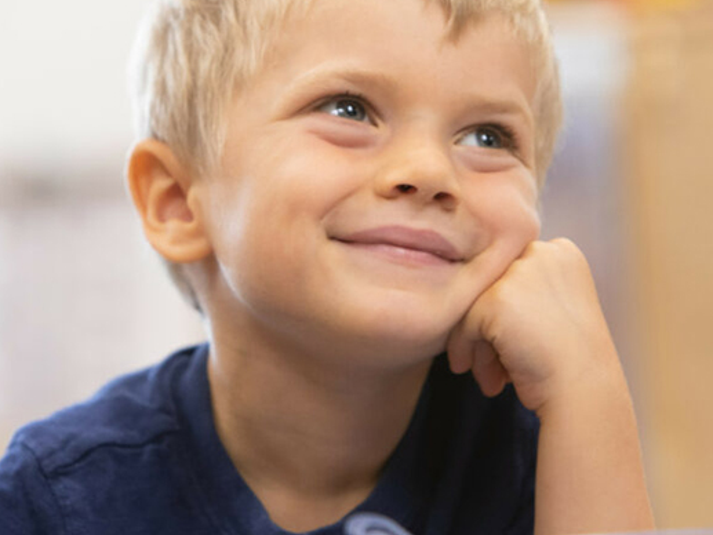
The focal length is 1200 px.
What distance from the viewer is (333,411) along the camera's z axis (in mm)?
807

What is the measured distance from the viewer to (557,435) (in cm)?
67

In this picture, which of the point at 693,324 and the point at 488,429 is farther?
the point at 693,324

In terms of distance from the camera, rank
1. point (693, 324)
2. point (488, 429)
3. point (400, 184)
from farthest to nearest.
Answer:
point (693, 324)
point (488, 429)
point (400, 184)

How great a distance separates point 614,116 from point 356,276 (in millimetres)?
1696

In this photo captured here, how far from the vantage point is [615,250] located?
2488mm

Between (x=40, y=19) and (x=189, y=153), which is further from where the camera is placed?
(x=40, y=19)

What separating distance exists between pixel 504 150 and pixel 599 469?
0.21 m

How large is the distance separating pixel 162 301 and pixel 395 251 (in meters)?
2.14

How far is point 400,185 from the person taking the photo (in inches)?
27.1

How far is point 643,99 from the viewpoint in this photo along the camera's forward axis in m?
2.27

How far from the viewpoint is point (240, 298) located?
0.78 metres

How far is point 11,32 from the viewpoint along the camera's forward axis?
281cm

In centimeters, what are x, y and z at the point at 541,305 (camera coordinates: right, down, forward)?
(11, 2, 71)

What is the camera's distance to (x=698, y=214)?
7.29 feet

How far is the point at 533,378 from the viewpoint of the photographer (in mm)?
697

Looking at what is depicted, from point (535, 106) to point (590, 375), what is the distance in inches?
8.6

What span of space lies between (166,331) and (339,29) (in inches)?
82.7

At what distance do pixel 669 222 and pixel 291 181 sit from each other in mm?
1652

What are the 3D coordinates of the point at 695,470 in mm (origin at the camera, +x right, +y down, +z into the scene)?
(622, 373, 2179)

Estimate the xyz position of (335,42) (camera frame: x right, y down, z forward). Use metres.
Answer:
(-0.01, -0.14, 0.73)

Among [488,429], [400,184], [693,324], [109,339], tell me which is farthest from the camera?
[109,339]

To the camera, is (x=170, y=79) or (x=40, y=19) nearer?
(x=170, y=79)
